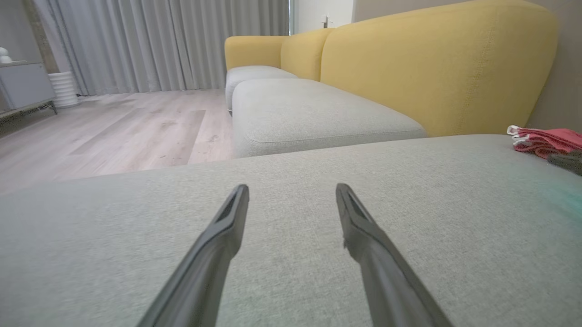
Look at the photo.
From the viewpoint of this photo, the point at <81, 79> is 280 centimeters away.
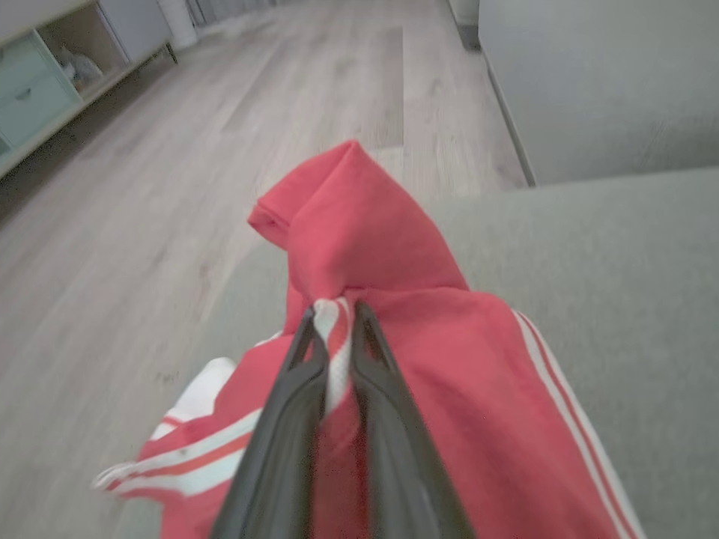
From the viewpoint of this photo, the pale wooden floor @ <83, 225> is 119 centimeters away.
